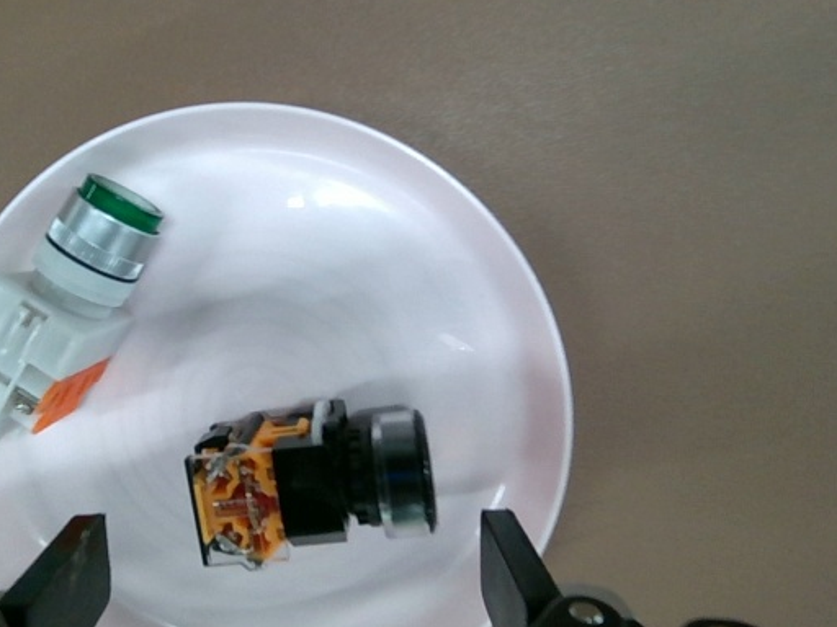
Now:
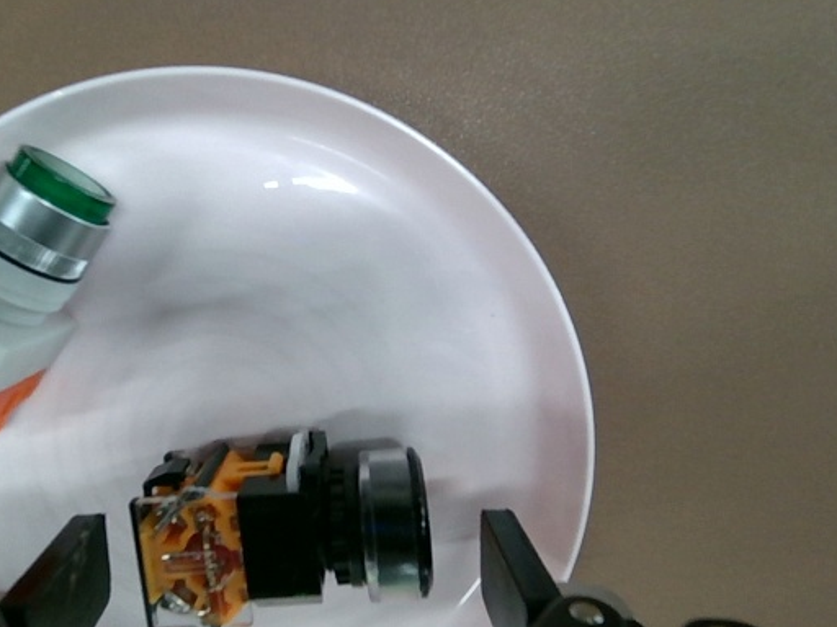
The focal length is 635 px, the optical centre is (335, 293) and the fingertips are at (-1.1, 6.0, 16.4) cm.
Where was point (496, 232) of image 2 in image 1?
[478, 226]
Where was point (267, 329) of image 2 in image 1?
[291, 316]
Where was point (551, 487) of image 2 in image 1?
[537, 444]
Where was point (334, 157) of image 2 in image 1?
[342, 170]
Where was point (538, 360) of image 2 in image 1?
[521, 335]
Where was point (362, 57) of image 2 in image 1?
[359, 86]
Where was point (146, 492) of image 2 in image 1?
[197, 452]
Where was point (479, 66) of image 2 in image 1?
[459, 86]
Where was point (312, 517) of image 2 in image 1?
[334, 465]
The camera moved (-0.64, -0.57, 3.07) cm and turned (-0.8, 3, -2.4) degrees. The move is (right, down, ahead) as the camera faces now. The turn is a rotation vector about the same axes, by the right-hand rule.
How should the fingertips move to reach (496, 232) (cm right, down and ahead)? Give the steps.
Same point in image 1: (478, 226)
Lens distortion: small
With the camera's turn undone = (478, 226) rotated by (0.8, -3, 2.4) degrees = (446, 223)
Parallax in x = 446 - 496 = -50 px
Pixels from centre = 446 - 335 = 111 px
Depth = (focal length * move right - pixels from centre * move ahead) / parallax = (635 * (-0.64) - 111 * 3.07) / (-50) = (-406.4 - 340.77) / (-50) = -747.17 / (-50) = 14.9 cm
Right of the camera = (x - centre x) * depth / focal length = (496 - 335) * 14.9 / 635 = 3.8 cm
Down from the camera = (y - centre y) * depth / focal length = (232 - 293) * 14.9 / 635 = -1.4 cm
Offset = (right, down, depth) - fingertips = (3.8, -1.4, 14.9) - (-1.1, 6.0, 16.4) = (4.9, -7.4, -1.5) cm
Between the fingers? no
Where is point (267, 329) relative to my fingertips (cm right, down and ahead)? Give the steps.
Same point in image 1: (291, 316)
Lens distortion: small
With the camera's turn undone = (291, 316) rotated by (0.8, -3, 2.4) degrees = (257, 305)
Parallax in y = 305 - 329 = -24 px
Pixels from centre = 305 - 293 = 12 px
Depth = (focal length * move down - pixels from centre * move ahead) / parallax = (635 * (-0.57) - 12 * 3.07) / (-24) = (-361.95 - 36.84) / (-24) = -398.79 / (-24) = 16.6 cm
Right of the camera = (x - centre x) * depth / focal length = (267 - 335) * 16.6 / 635 = -1.8 cm
Down from the camera = (y - centre y) * depth / focal length = (329 - 293) * 16.6 / 635 = 0.9 cm
Offset = (right, down, depth) - fingertips = (-1.8, 0.9, 16.6) - (-1.1, 6.0, 16.4) = (-0.7, -5.1, 0.2) cm
Between the fingers? no
